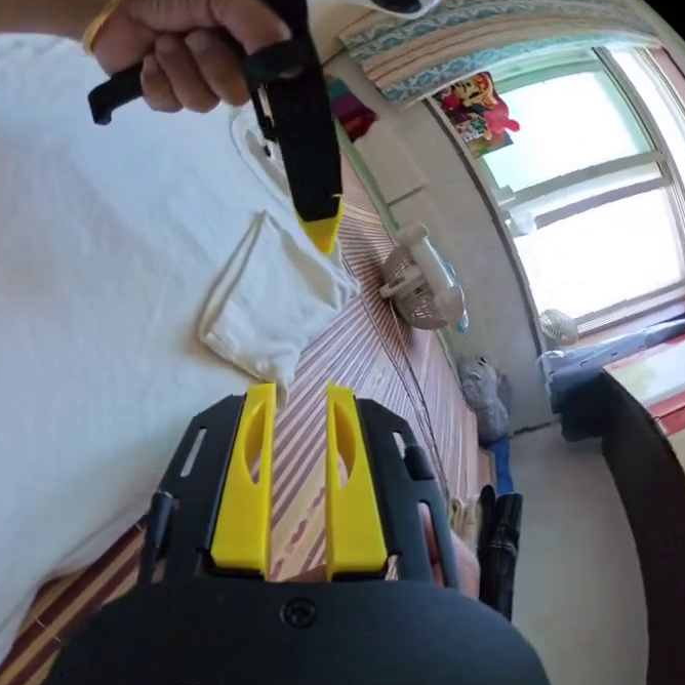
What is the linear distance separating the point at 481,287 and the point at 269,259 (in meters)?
1.468

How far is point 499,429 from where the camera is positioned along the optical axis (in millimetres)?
1389

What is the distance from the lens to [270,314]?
268mm

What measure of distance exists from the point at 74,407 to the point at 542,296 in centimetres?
208.4

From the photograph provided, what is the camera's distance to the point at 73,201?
131mm

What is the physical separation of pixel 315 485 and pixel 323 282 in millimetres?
256

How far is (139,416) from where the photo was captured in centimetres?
13.2

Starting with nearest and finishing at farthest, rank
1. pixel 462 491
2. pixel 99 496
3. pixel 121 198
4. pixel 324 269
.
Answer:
pixel 99 496
pixel 121 198
pixel 324 269
pixel 462 491

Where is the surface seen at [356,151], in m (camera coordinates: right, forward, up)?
(0.103, 1.396, 1.031)

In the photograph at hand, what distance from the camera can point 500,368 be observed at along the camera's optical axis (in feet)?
5.192

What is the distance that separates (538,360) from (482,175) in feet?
3.187

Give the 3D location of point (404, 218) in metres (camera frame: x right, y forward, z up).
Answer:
(0.342, 1.487, 0.664)

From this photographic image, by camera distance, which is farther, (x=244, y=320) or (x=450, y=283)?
(x=450, y=283)

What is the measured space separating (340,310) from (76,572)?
1.269ft

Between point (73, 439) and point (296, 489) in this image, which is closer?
point (73, 439)

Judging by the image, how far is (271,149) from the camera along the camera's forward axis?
399 mm

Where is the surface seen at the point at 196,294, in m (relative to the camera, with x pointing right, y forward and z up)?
(-0.110, 0.201, 0.040)

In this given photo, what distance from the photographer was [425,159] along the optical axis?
1.355m

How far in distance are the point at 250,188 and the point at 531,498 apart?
1.748 metres

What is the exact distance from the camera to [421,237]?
678mm

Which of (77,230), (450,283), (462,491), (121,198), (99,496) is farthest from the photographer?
(462,491)

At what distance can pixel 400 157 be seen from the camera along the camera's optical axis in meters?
1.382

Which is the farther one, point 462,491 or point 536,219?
point 536,219
